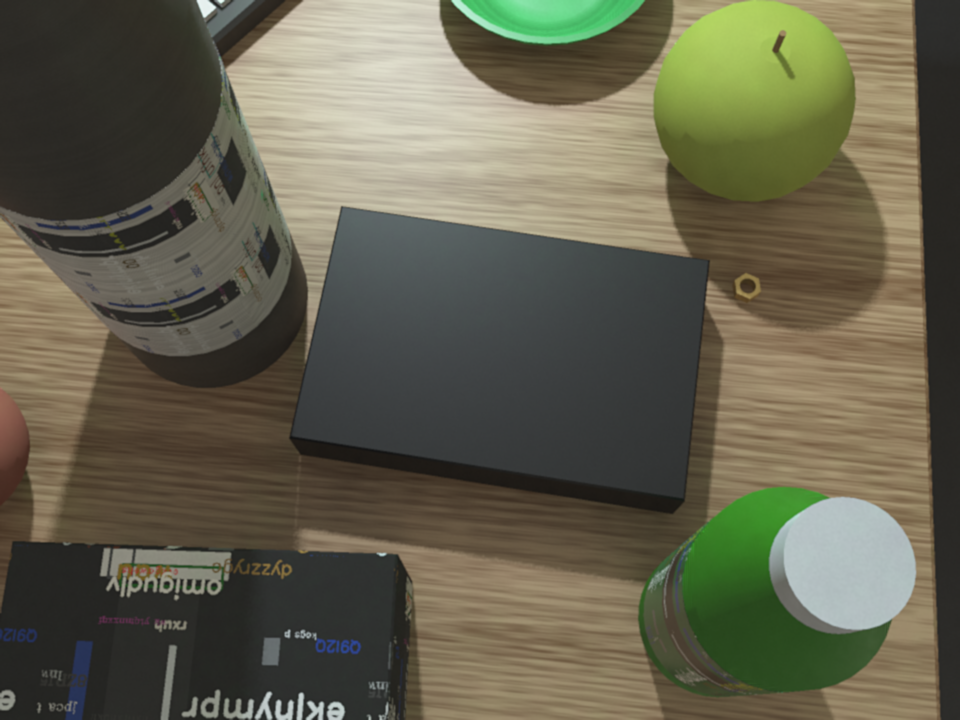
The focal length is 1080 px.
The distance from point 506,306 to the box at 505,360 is 2.1 cm.
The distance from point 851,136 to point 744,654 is 26.1 cm.
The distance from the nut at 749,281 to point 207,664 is 25.2 cm.
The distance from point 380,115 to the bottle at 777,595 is 28.2 cm.
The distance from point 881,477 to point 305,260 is 24.1 cm.
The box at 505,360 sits 39.5 cm from the camera.
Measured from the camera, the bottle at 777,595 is 25.6 cm away.
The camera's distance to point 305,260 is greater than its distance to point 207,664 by 12.1 cm.
